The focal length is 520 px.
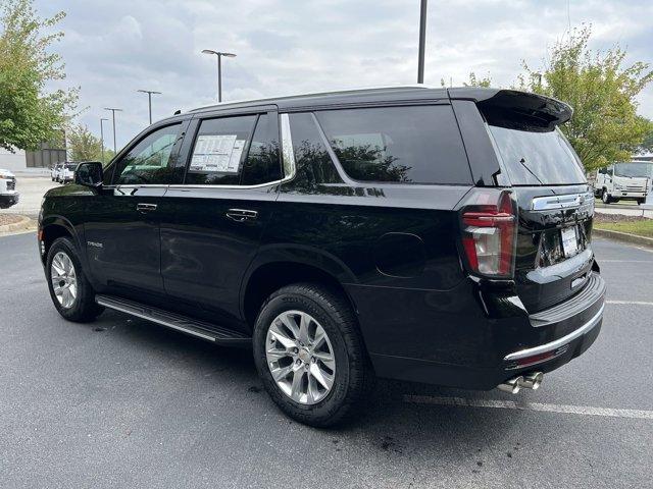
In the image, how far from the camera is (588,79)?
14.3 metres

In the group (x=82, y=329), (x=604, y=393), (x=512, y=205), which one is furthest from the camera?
(x=82, y=329)

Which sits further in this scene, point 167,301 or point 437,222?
point 167,301

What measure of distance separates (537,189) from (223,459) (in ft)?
6.93

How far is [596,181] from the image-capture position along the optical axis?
2711 cm

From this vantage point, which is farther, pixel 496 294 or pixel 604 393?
pixel 604 393

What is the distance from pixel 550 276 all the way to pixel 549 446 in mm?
972

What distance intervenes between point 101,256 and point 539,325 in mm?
3490

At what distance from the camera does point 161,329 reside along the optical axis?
15.8 ft

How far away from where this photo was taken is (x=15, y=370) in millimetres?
3762

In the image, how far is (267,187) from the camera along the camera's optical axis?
317cm

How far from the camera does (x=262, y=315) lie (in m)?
3.16

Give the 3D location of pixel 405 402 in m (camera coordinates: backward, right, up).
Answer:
(-3.38, 0.52, -1.04)

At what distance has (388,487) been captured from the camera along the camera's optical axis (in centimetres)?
246

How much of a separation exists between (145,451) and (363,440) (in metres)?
1.17

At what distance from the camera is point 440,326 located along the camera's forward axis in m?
2.49

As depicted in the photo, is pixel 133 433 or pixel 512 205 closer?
pixel 512 205

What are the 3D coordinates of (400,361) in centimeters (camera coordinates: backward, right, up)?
(-264, 38, -60)

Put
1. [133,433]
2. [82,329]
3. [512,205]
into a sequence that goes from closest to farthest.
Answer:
[512,205]
[133,433]
[82,329]

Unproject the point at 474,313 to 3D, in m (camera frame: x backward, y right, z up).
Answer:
(-2.39, 0.68, -0.32)

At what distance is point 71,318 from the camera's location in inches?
192

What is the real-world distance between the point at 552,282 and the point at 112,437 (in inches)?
98.9

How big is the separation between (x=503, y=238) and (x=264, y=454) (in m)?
1.64
